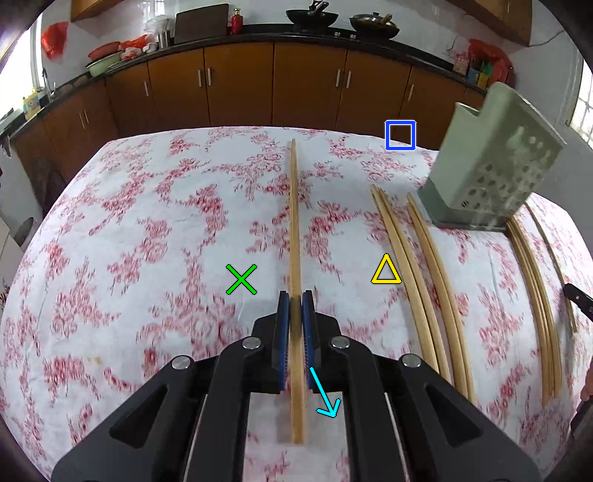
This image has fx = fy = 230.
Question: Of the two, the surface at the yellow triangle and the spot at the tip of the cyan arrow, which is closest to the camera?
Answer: the spot at the tip of the cyan arrow

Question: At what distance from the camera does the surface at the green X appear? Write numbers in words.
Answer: five inches

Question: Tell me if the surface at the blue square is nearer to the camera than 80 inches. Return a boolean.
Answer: true

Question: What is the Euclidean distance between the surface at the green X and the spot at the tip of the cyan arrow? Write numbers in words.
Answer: four inches

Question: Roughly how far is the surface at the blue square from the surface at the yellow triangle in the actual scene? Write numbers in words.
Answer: fifty-five inches

